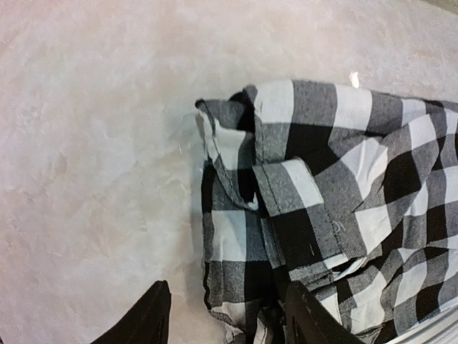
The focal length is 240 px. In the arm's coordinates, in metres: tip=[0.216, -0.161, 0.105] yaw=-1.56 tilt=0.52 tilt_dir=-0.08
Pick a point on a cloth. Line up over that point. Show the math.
Cloth: at (330, 180)
Where the gripper would land: (222, 247)
Offset right in the image: about 0.081 m
Offset up in the image: about 0.050 m
Image right, in the arm's axes = (cos(yaw), sin(yaw)) = (cos(-1.56), sin(-1.56)) = (0.011, -1.000)
Image up, in the arm's axes = (-sin(yaw), cos(yaw)) = (1.000, 0.011)
Move = offset right * image right + offset up * image up = 0.081 * (0.011, -1.000) + 0.050 * (1.000, 0.011) = (0.051, -0.080) m
Goal = tip + move = (0.216, -0.161) + (0.051, -0.080) = (0.267, -0.241) m
Length of the move = sqrt(0.051^2 + (-0.080)^2) = 0.095 m
Lined up already (within 0.02 m)? 0.095 >= 0.02, so no
